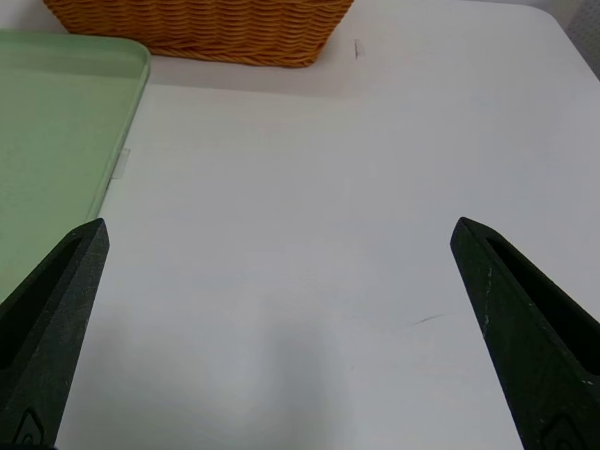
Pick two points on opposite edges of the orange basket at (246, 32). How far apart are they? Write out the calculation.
Actual span ≈ 21.9 cm
Edges: (77, 33), (330, 33)
Span in pixels = 330 - 77 = 253 px
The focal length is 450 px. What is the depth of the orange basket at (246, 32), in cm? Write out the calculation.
Distance = focal length * actual span / span in pixels = 450 * 21.9 / 253 = 39.0 cm
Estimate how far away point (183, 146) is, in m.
0.330
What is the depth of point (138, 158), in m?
0.320
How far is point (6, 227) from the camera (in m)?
0.275
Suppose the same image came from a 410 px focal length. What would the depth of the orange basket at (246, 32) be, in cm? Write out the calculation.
Distance = focal length * actual span / span in pixels = 410 * 21.9 / 253 = 35.5 cm
